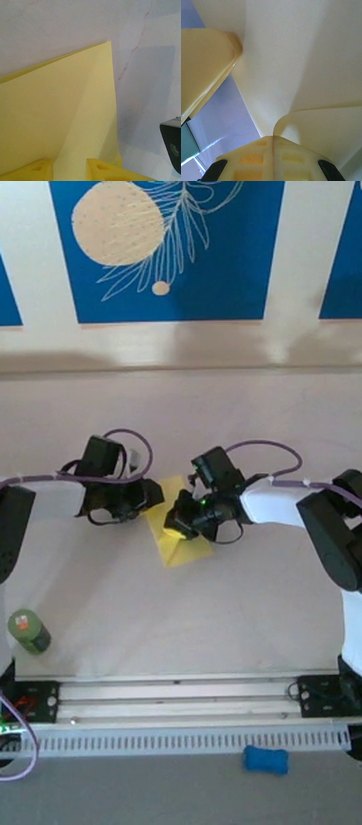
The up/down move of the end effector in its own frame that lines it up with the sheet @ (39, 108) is 3 cm up.
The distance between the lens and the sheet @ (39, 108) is 8 cm.
